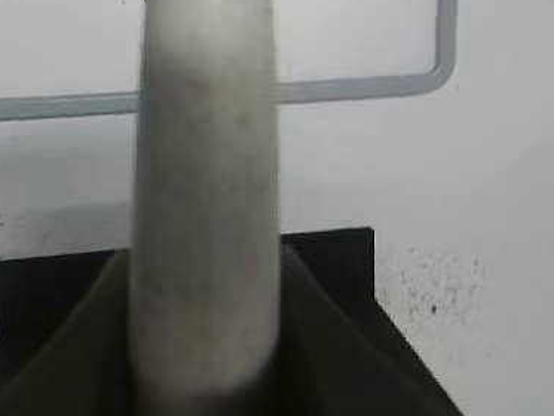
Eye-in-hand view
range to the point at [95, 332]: 9.2 cm
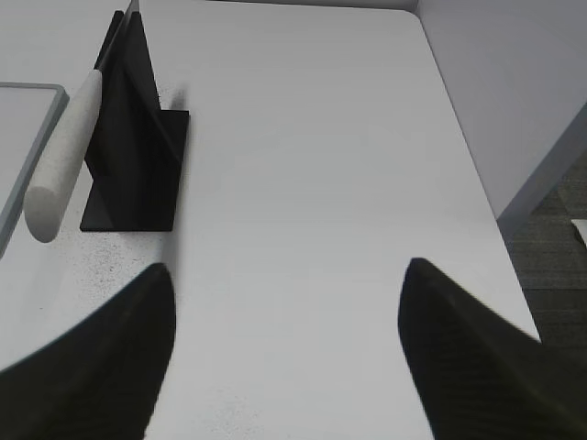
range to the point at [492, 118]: 43.3 cm
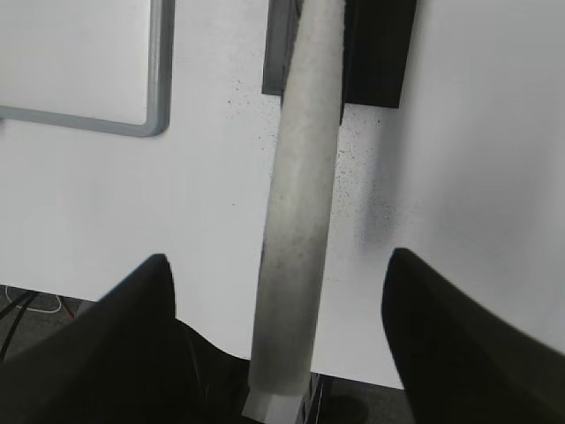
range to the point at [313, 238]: 12.4 cm
